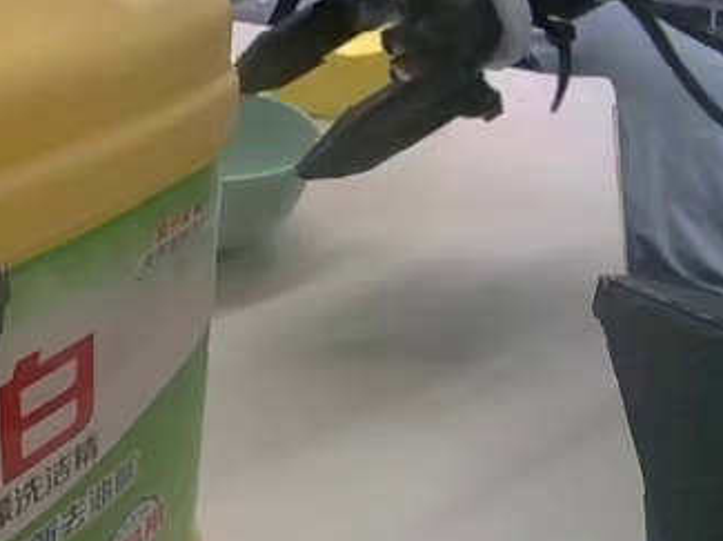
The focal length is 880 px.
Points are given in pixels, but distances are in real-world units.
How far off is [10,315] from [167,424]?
57 mm

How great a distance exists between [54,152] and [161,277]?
4.0cm

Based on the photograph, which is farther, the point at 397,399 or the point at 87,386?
the point at 397,399

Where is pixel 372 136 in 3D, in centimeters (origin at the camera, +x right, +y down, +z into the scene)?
(0.4, -5.4, 35.9)

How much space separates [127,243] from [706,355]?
86 millimetres

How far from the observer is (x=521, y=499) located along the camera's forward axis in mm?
305

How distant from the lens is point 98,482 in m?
0.151

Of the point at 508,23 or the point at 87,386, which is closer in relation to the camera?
the point at 87,386

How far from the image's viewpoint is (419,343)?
37.9cm

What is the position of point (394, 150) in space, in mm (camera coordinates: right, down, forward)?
(13, -50, 365)

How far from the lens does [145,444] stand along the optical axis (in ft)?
0.533

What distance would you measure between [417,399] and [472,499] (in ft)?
0.178

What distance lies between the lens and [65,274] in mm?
124

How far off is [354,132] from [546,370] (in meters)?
0.126

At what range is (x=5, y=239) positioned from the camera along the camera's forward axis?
109 millimetres

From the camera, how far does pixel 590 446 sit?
0.336 meters

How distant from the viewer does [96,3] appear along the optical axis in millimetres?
121

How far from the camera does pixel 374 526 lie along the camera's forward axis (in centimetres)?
28.4

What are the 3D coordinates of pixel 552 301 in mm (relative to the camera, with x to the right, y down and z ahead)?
(88, 14, 425)
